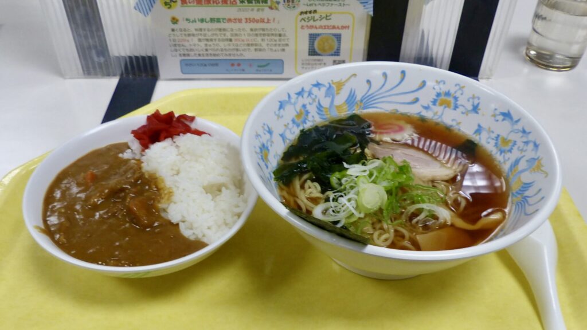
### Any idea how far the sliced chashu pork seen at (423, 160) is from the curry sauce seen at (112, 213)?
(A) 24.2 inches
(B) 8.5 inches
(C) 14.3 inches
(D) 41.0 inches
B

### Any idea how far the ramen bowl seen at (422, 101) is from the white ceramic bowl rim seen at (391, 252)?
(A) 6.5 inches
(B) 62.0 inches
(C) 29.3 inches
(D) 13.9 inches
A

### Any idea how far the point at (285, 62) is from the ramen broth seen at (466, 183)?
(A) 8.5 inches
(B) 15.3 inches
A

